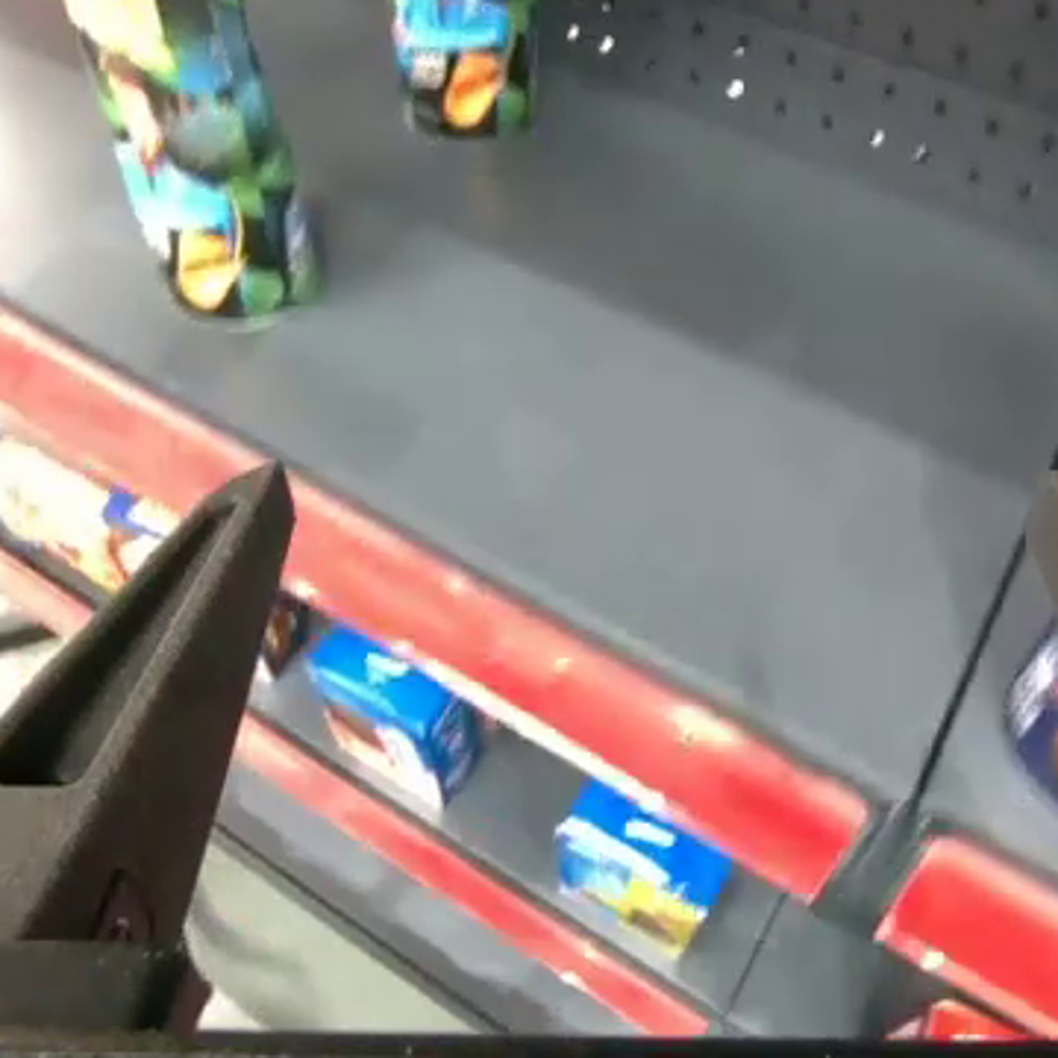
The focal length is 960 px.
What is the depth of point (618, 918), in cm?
66.6
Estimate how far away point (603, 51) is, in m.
0.510
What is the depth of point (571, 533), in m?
0.349
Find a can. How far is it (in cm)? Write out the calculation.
Location: (201, 145)
Opposite edges: (120, 174), (274, 123)
Size in pixels = √((274 − 120)² + (174 − 123)²) = 162 px
Physical size ≈ 6.0 cm
Depth = focal length × physical size ÷ size in pixels = 960 × 6.0 ÷ 162 = 35.6 cm
